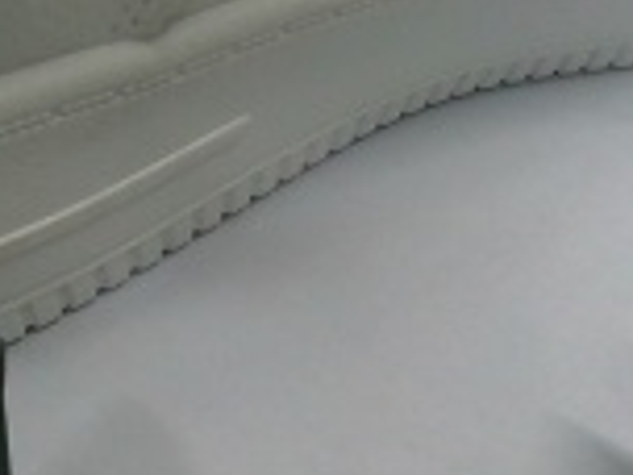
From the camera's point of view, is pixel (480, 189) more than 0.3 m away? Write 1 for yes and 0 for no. 0
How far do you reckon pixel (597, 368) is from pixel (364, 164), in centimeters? 4.8 cm
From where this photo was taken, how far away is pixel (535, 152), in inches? 5.8 in
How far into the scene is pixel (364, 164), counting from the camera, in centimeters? 14.5 cm
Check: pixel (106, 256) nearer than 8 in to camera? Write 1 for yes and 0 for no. 1
